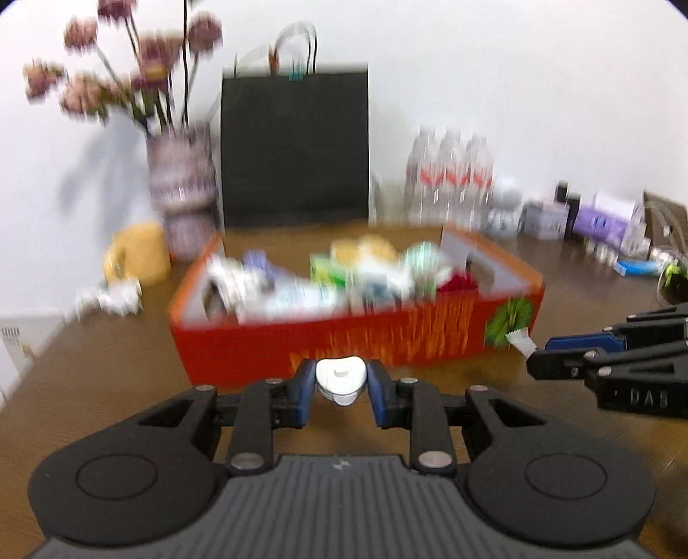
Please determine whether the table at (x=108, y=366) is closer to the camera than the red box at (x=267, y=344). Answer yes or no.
No.
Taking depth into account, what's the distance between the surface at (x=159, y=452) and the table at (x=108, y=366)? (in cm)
30.3 cm.
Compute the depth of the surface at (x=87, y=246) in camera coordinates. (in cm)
60.3 cm.
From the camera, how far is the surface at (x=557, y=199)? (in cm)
72.0 cm.
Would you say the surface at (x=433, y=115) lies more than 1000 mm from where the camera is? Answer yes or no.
No.
